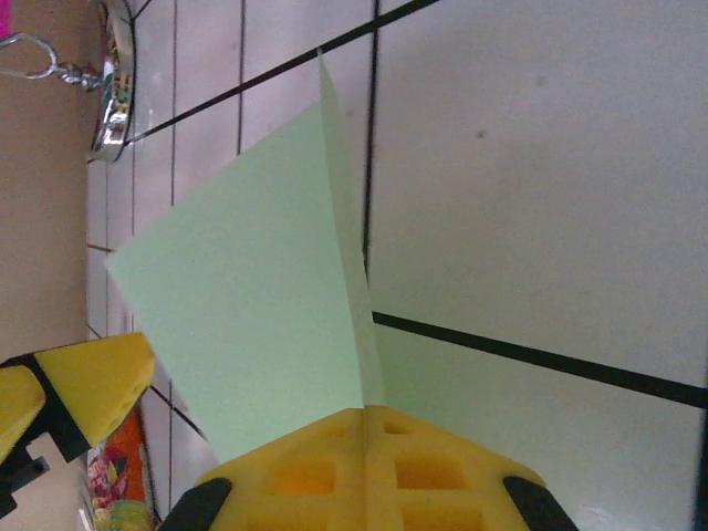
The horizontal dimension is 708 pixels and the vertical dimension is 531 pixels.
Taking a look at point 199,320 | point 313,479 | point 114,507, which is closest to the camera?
point 313,479

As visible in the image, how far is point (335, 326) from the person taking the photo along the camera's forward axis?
110 millimetres

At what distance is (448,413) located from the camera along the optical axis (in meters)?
0.13

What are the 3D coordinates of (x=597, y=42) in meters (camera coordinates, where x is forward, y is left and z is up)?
(0.096, -0.054, 0.050)

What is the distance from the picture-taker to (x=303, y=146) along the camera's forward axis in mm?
104

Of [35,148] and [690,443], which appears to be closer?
[690,443]

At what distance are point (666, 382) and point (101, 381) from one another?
9.42 inches

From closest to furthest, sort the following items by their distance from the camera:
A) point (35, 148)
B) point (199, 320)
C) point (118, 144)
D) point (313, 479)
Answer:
1. point (313, 479)
2. point (199, 320)
3. point (118, 144)
4. point (35, 148)

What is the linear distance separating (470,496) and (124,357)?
213 millimetres

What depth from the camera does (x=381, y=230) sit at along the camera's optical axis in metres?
0.15

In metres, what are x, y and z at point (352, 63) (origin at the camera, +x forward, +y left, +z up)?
(0.157, 0.000, 0.075)

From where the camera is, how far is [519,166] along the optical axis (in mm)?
110

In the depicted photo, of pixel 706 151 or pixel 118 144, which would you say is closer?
pixel 706 151

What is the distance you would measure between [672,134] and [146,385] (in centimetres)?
24.6

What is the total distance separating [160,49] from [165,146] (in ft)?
0.24

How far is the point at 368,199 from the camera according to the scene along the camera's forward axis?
153 millimetres

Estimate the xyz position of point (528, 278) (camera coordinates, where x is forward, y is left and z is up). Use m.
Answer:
(0.109, -0.044, -0.002)

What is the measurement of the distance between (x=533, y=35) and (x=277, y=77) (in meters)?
0.12

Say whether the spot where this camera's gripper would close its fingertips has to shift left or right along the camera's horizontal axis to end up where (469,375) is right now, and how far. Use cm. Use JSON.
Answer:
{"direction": "right", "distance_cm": 3.1}

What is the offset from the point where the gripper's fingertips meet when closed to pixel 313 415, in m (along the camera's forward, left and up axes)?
(0.022, 0.013, -0.004)

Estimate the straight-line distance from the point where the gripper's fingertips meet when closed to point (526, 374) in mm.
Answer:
46

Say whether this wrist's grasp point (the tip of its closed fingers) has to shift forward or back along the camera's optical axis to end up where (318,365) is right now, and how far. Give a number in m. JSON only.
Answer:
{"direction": "forward", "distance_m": 0.019}

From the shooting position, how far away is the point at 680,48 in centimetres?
8.5

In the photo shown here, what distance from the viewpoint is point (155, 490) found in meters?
0.34

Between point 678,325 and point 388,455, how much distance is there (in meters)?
0.06

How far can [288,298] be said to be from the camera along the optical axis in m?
0.11

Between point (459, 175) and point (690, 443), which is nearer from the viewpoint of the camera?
point (690, 443)
